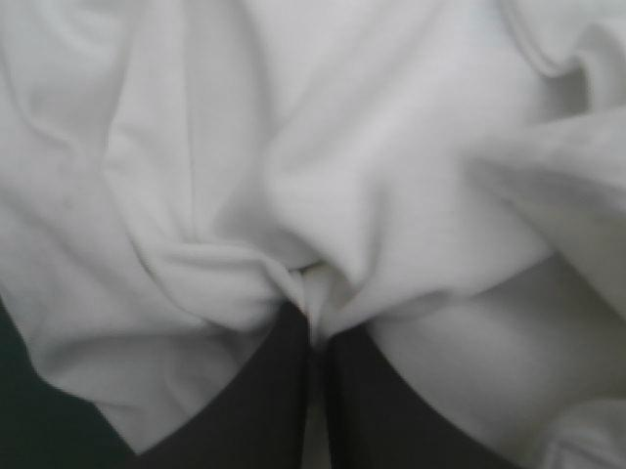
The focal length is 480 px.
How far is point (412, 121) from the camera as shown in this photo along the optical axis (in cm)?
10.4

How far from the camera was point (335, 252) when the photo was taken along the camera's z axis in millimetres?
106

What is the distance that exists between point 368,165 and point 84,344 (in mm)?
87

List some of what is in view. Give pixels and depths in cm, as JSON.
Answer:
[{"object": "point", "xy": [315, 337], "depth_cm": 11.3}]

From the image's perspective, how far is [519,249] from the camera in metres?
0.105

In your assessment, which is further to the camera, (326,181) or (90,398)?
(90,398)

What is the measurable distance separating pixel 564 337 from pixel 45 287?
0.410 ft

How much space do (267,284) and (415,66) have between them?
6.1 centimetres

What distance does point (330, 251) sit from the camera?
10.6 cm

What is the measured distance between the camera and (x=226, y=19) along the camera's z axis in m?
0.113

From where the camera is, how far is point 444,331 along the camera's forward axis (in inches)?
4.33

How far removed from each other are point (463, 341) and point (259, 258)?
50 millimetres

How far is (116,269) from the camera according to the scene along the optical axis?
0.119 meters

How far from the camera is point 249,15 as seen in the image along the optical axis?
0.111m

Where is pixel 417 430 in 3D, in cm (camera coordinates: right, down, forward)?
(1.5, 3.1, 6.9)

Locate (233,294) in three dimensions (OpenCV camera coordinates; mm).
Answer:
(-19, 20, 118)
